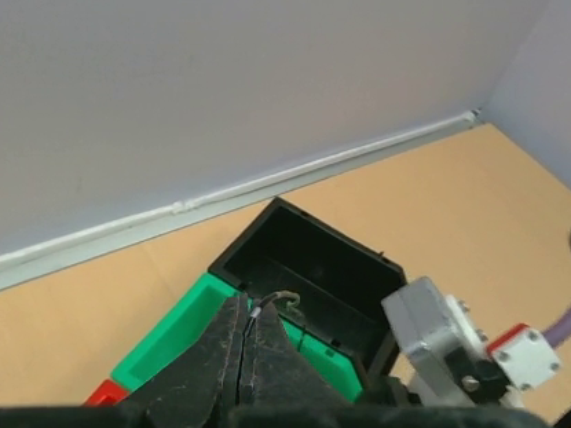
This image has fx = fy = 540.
> Which is closest to the camera between the spot at (x=218, y=145) and the spot at (x=72, y=103)?
spot at (x=72, y=103)
> In this image, which is closer: the spot at (x=414, y=337) or the spot at (x=189, y=135)?
spot at (x=414, y=337)
> Judge whether the spot at (x=524, y=230) lies more than 30 centimeters away from the camera.
Yes.
